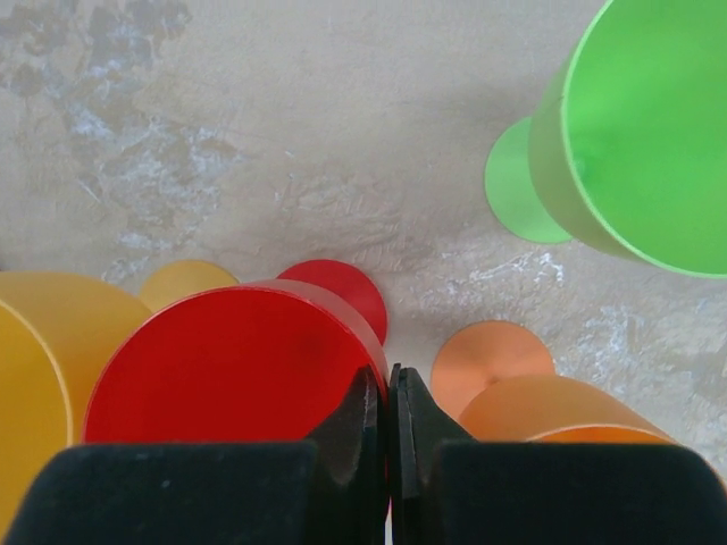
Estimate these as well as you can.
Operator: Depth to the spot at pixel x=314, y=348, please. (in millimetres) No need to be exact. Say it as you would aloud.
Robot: One hundred forty-seven millimetres.
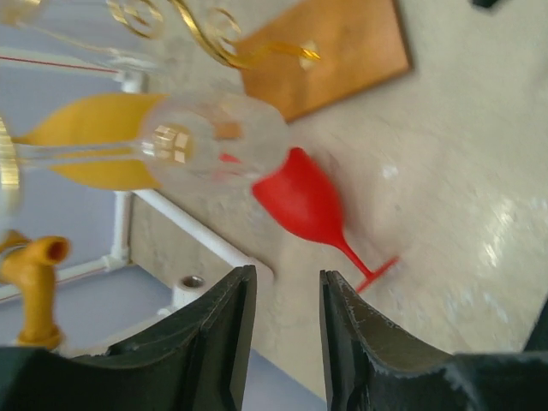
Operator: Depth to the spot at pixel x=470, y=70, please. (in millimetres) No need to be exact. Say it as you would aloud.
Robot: Three hundred twenty-seven millimetres.
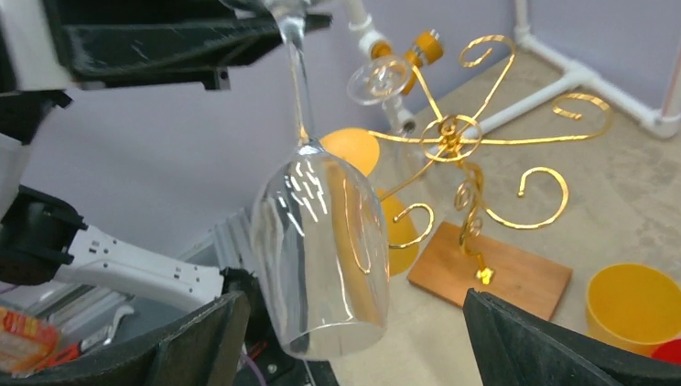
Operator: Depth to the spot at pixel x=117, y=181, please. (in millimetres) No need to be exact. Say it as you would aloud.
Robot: Seven hundred forty-eight millimetres.
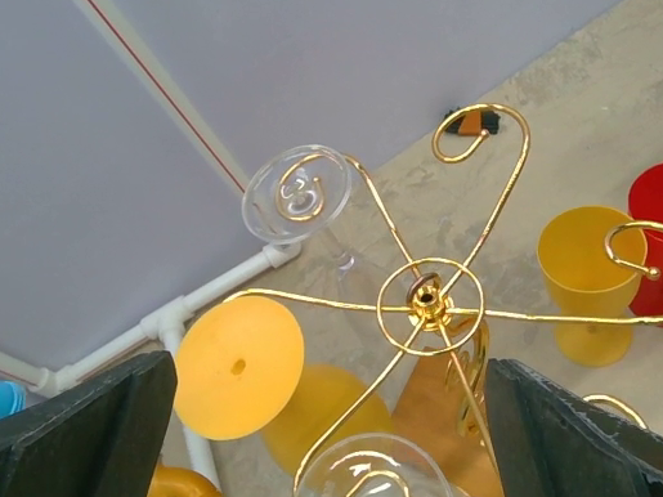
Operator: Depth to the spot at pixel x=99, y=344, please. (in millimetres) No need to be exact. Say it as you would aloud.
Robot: Seven hundred sixty-seven millimetres.
